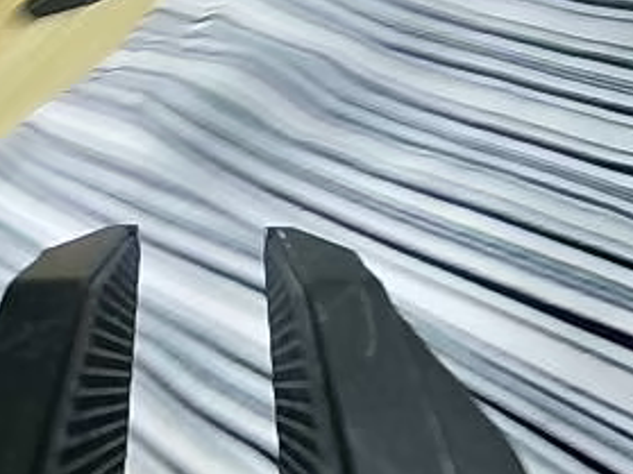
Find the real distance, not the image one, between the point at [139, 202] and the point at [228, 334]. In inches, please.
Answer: roughly 2.4 inches
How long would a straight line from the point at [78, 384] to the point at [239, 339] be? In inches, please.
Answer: Close to 4.8 inches.
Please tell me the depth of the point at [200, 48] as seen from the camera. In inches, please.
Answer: That's 10.3 inches.
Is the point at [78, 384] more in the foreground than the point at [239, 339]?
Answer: Yes.
